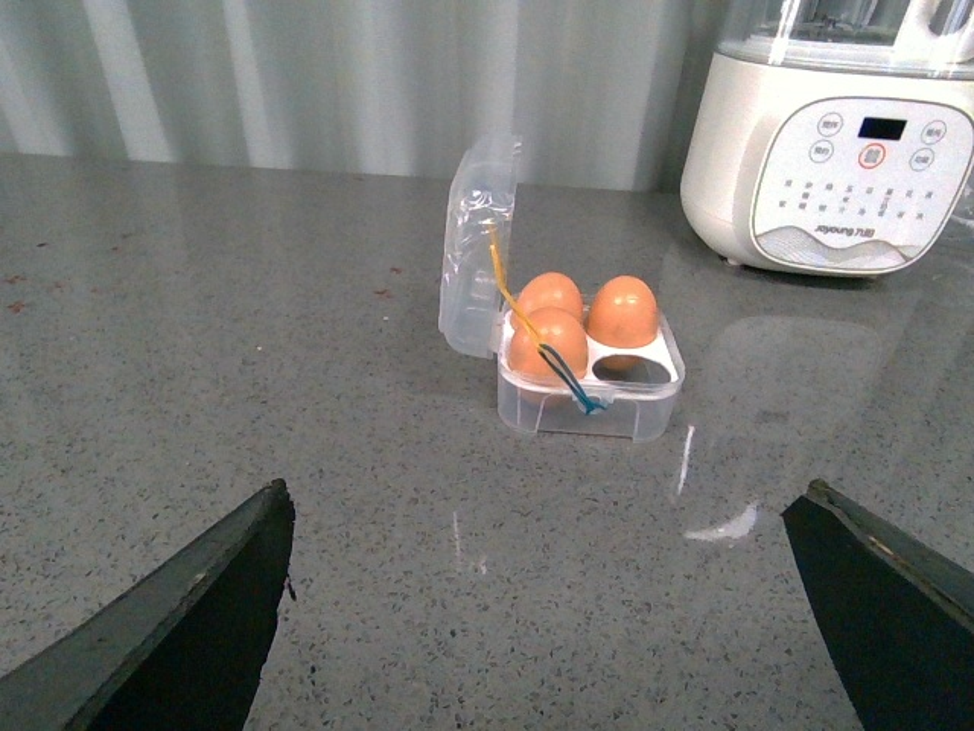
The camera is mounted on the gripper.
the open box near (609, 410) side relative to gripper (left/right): right
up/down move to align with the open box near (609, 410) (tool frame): 10.5 cm down
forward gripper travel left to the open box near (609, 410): 18.8 cm
